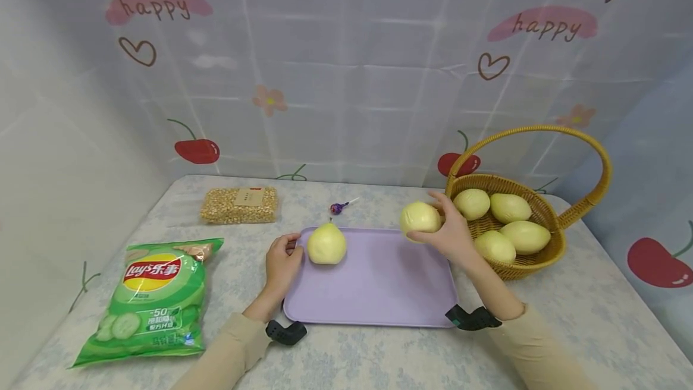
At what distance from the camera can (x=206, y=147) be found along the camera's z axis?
26.86 inches

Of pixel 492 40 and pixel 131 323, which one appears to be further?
pixel 492 40

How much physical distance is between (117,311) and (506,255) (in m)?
0.62

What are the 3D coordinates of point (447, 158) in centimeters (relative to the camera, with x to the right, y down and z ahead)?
(23.7, -9.3, 66.3)

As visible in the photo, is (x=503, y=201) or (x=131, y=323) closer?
(x=131, y=323)

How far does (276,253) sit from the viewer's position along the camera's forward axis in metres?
0.51

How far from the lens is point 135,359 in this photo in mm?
413

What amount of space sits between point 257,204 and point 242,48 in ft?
1.08

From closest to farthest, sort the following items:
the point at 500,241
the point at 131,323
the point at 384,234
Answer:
1. the point at 131,323
2. the point at 500,241
3. the point at 384,234

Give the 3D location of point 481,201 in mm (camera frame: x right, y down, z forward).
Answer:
(289, 17, 602)

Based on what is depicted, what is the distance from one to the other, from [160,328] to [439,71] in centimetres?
63.4

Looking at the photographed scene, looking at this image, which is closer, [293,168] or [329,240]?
[329,240]

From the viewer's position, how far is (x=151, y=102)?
0.57 m

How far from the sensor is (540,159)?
643 millimetres

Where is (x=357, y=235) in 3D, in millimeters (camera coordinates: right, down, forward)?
(23, 94, 596)

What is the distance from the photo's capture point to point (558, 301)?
506mm

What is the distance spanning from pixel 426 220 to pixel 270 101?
0.40 m

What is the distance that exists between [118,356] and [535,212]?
2.586 ft

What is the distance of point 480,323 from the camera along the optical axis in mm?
404

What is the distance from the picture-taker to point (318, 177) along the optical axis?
2.416ft

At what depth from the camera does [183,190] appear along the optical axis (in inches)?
27.59

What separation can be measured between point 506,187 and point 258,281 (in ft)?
1.88

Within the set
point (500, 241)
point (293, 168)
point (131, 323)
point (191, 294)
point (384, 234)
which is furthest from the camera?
point (293, 168)
